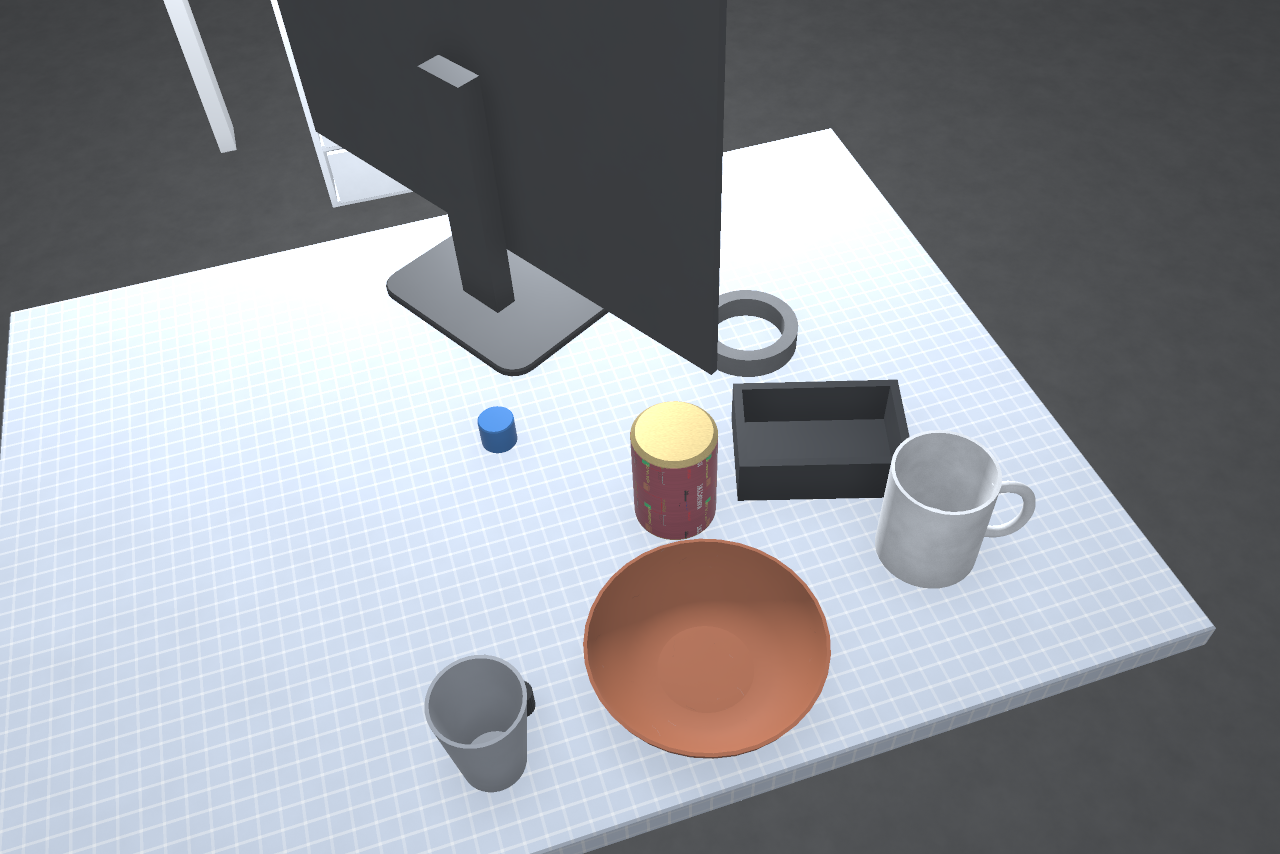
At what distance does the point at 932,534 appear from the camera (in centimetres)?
89.6

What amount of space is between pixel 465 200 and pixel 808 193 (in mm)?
436

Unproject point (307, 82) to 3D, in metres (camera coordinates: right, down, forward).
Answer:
(-0.368, -0.381, 1.232)

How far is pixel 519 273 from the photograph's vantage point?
1.221m

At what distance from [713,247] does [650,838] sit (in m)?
1.017

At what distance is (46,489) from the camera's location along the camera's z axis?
1.056m

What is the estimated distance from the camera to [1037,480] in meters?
1.024

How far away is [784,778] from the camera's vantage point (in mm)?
860

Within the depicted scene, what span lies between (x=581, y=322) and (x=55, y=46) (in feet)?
8.771

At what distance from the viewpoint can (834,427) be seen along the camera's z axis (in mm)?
1070

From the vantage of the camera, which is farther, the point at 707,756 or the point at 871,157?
the point at 871,157

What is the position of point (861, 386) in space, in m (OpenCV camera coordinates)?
(0.207, -0.038, 1.040)

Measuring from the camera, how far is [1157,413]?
2095 mm

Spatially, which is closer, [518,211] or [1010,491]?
[1010,491]

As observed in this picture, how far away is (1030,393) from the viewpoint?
1.094 metres

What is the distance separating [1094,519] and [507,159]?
0.626 m

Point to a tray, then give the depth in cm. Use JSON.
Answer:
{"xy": [815, 434], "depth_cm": 106.5}

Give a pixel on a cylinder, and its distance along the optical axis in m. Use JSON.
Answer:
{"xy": [497, 429], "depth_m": 1.045}

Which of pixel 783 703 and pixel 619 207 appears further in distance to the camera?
pixel 619 207
